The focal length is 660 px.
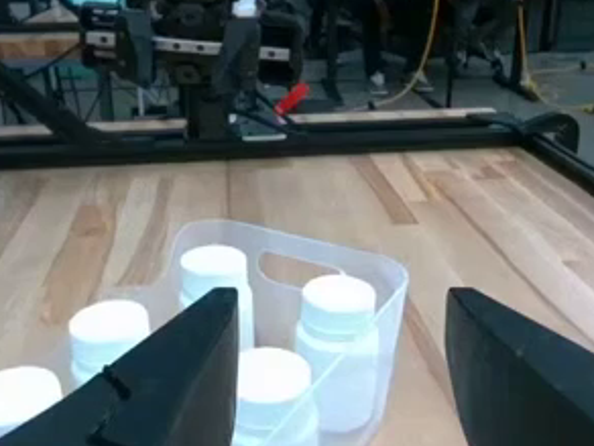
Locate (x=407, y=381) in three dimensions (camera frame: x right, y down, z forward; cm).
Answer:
(6.3, 9.1, 38.0)

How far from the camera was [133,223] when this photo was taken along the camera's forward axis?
1.935ft

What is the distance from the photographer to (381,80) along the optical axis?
397.2 cm

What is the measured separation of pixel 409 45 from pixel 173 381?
160.01 inches

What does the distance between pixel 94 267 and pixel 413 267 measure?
0.808ft

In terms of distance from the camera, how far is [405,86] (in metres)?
3.989

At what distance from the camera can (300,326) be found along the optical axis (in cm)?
32.4

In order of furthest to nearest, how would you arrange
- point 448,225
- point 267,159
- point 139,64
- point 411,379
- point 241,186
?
point 267,159 > point 241,186 > point 448,225 > point 139,64 > point 411,379

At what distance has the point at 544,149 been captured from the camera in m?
0.739

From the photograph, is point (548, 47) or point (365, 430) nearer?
point (365, 430)

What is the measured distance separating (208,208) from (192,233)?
0.785 feet

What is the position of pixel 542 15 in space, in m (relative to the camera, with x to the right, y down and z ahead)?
(1.615, -1.368, 4.331)

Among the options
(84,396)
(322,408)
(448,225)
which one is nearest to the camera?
(84,396)

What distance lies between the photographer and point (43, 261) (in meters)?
0.523

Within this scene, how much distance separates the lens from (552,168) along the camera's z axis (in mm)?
715

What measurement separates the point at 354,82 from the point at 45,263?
3.742 m

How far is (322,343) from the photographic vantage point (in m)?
0.313

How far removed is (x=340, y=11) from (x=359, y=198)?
3492 millimetres

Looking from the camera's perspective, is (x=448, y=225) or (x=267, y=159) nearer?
(x=448, y=225)

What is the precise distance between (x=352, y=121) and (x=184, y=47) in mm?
324

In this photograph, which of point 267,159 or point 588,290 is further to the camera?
point 267,159

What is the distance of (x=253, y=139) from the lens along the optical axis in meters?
0.758

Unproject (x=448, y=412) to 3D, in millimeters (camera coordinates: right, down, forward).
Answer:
(81, 102, 356)
